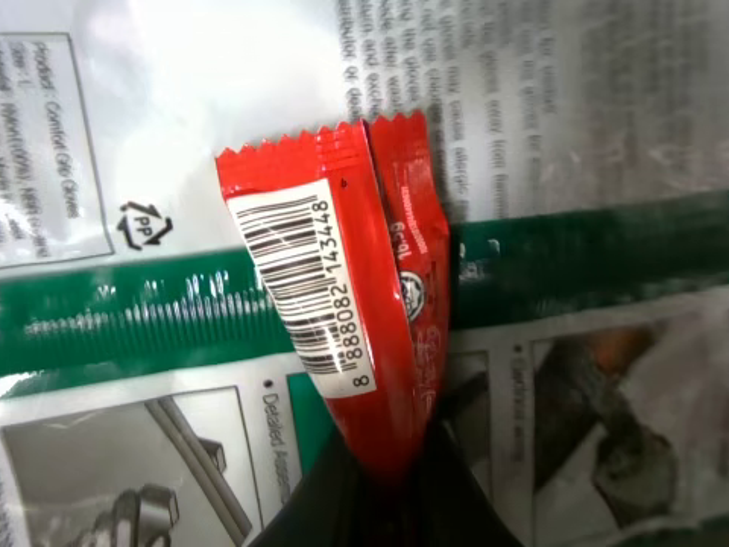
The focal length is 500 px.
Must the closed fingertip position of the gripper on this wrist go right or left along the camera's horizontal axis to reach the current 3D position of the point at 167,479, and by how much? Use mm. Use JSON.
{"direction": "left", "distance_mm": 41}

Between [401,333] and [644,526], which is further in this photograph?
[644,526]

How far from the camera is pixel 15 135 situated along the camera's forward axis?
3.26 inches

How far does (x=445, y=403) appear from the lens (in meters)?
0.095

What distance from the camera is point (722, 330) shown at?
0.103 m

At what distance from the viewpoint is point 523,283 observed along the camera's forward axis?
3.66 inches

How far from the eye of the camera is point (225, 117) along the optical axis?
86 millimetres

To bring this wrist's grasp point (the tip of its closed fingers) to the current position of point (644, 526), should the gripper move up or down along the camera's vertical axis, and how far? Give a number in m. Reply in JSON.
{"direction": "down", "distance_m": 0.023}

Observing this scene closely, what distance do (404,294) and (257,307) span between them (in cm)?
2.7

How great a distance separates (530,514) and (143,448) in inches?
3.09

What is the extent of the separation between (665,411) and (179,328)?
0.101m

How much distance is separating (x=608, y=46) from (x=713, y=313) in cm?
6.1

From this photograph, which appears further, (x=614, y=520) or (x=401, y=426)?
(x=614, y=520)

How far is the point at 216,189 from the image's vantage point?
86mm

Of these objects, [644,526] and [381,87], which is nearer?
[381,87]

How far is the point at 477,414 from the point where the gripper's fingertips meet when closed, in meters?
0.019

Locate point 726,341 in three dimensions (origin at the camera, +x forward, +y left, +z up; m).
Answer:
(0.104, -0.080, -0.015)

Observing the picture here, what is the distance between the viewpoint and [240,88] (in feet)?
0.282

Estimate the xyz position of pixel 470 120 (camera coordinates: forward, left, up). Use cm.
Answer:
(8.9, -1.9, 2.8)

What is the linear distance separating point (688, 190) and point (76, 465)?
13.0 cm

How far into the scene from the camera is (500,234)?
0.091m

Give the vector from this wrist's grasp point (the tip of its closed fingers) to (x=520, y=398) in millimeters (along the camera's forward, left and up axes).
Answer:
(2, -27, 9)

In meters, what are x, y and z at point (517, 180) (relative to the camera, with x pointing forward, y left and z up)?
(0.091, -0.029, 0.018)

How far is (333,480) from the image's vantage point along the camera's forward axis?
0.227 feet

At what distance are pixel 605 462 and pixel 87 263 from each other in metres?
0.109
